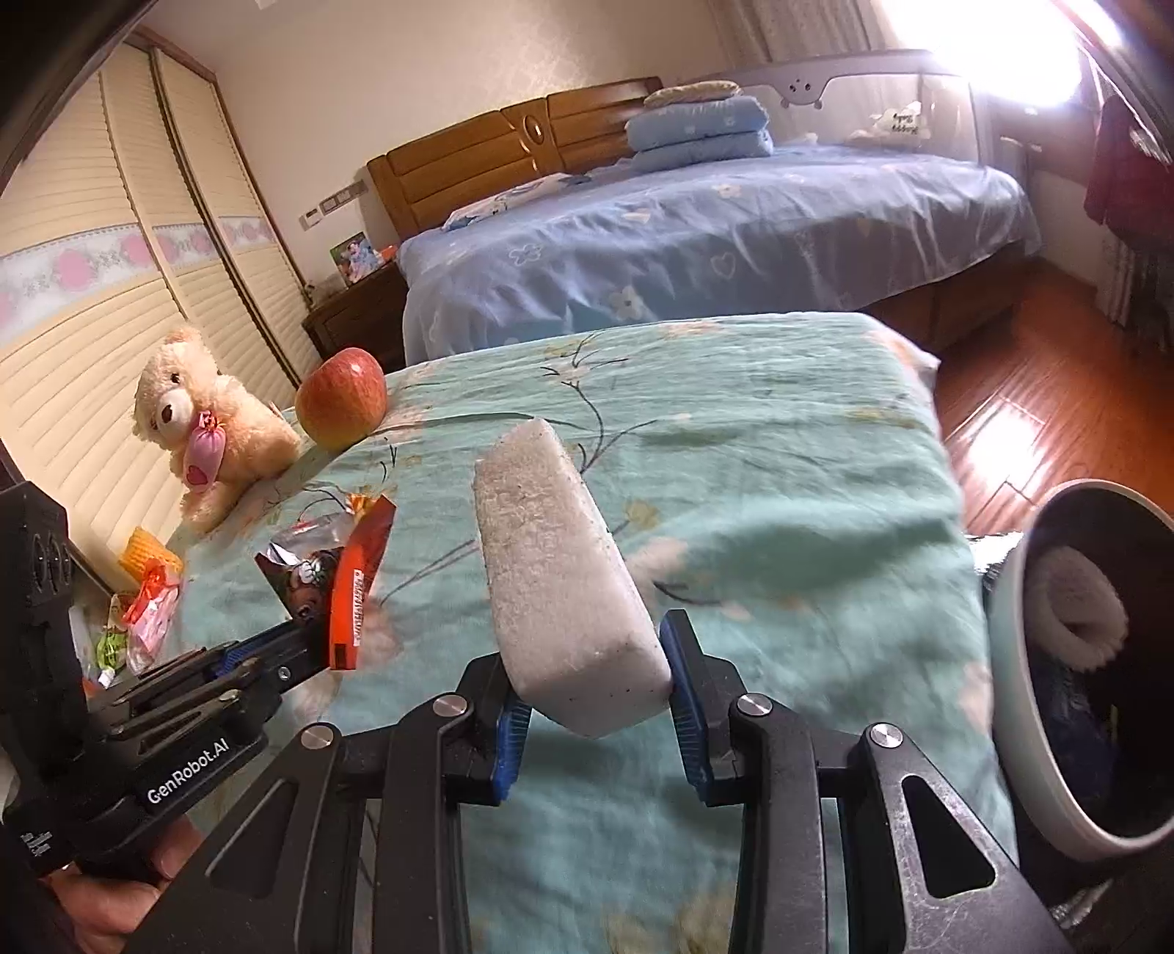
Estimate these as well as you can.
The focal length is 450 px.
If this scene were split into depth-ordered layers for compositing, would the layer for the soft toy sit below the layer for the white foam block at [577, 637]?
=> Yes.
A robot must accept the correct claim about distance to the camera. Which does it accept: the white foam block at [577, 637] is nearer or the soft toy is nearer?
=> The white foam block is nearer.
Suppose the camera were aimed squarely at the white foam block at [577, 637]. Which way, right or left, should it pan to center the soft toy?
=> Left.
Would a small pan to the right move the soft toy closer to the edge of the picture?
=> Yes.
